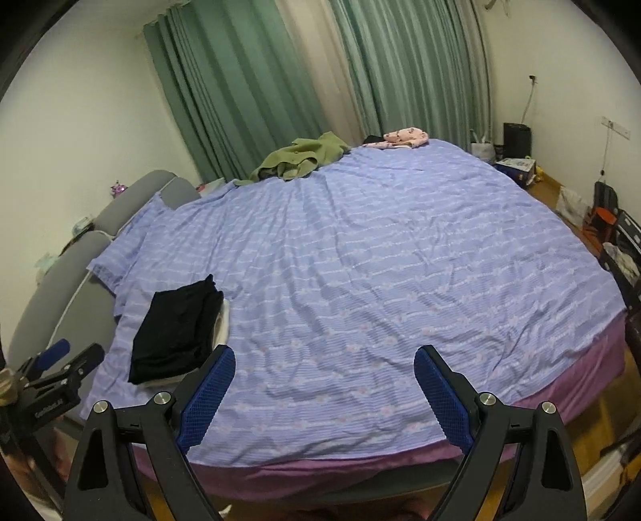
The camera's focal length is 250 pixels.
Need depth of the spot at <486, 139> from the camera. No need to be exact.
Maybe 2.1 m.
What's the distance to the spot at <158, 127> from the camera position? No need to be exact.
It's roughly 1.7 m from the lens.
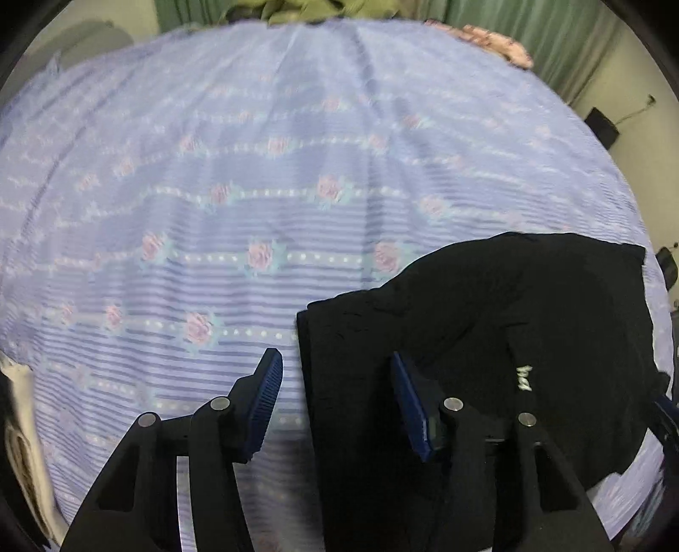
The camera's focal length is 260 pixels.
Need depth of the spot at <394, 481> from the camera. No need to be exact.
Maybe 0.1 m.
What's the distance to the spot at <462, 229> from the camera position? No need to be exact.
It's roughly 0.2 m from the lens.
